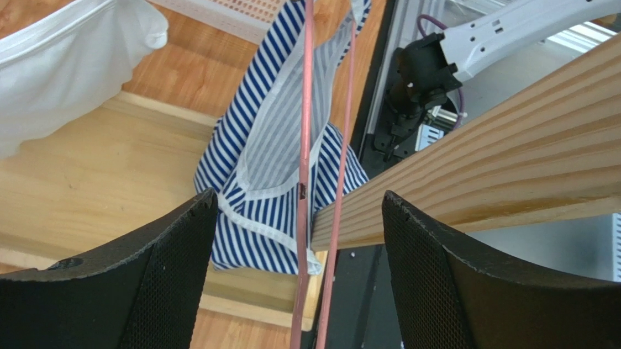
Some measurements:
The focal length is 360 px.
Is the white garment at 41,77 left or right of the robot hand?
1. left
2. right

1.

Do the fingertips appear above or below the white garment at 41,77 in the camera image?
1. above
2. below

2.

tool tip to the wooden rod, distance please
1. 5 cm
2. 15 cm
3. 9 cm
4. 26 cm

3.

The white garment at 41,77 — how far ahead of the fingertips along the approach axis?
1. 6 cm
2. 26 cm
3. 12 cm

3.

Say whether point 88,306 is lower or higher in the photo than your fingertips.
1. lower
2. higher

1.

